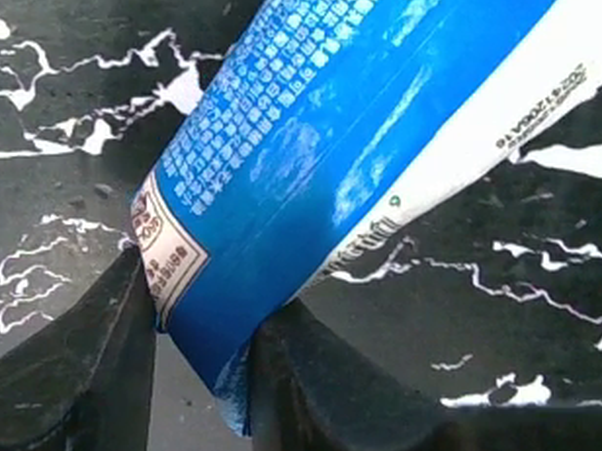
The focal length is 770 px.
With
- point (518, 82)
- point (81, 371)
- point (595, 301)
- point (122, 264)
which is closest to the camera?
point (81, 371)

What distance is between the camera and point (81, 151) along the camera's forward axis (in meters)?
0.151

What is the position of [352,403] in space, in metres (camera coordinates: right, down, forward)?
(0.005, 0.018, 0.080)

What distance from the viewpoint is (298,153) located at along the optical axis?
0.345 feet

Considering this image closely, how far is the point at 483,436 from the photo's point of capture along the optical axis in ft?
0.113

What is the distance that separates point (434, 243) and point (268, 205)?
74 mm

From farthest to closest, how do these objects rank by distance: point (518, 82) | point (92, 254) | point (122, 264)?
point (92, 254) → point (122, 264) → point (518, 82)

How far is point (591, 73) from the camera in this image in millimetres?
111

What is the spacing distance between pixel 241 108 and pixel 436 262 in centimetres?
8.0

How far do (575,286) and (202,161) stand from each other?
0.107m

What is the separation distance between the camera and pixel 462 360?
7.43 inches

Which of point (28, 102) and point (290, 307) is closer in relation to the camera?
point (290, 307)

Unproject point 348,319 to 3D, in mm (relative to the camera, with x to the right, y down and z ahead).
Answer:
(10, 21, 179)

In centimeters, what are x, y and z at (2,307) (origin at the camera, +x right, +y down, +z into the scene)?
(-6.7, 1.9, 16.7)

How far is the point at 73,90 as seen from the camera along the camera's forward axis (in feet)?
0.476

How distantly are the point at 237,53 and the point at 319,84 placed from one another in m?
0.017

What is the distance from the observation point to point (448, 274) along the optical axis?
17.6 cm

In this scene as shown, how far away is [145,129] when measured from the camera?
151 mm

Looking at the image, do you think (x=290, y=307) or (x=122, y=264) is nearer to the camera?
(x=290, y=307)

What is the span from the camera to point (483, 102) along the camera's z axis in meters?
0.106

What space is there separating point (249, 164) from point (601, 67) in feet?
0.168

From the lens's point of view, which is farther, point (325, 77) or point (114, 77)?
point (114, 77)
